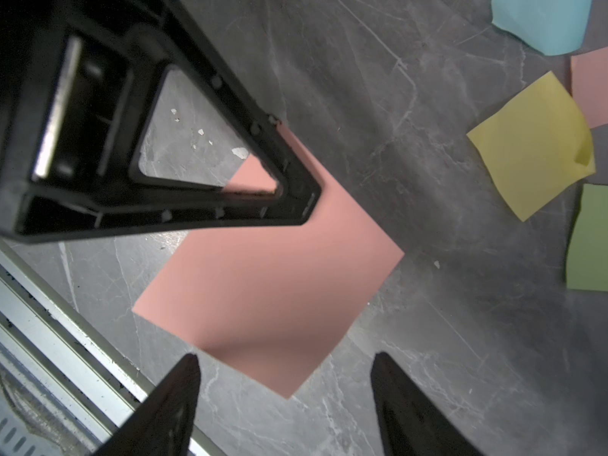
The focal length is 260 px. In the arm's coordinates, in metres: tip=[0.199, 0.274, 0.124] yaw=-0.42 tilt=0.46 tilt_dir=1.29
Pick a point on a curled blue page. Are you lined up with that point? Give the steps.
Curled blue page: at (548, 24)
Going straight down, the gripper lands at: (279, 354)
Offset right in the picture: about 0.188 m
Offset up in the picture: about 0.187 m
Picture right, in the arm's axes = (cos(yaw), sin(yaw)) = (cos(-0.42), sin(-0.42)) = (0.913, -0.408)
Picture up, in the arm's axes = (-sin(yaw), cos(yaw)) = (0.408, 0.913)
Move = offset right * picture right + offset up * picture up = 0.188 * (0.913, -0.408) + 0.187 * (0.408, 0.913) = (0.248, 0.094) m
New position = tip + move = (0.199, 0.274) + (0.248, 0.094) = (0.447, 0.368) m
Length of the move = sqrt(0.248^2 + 0.094^2) = 0.265 m
Lined up (within 0.02 m)? 0.265 >= 0.02, so no
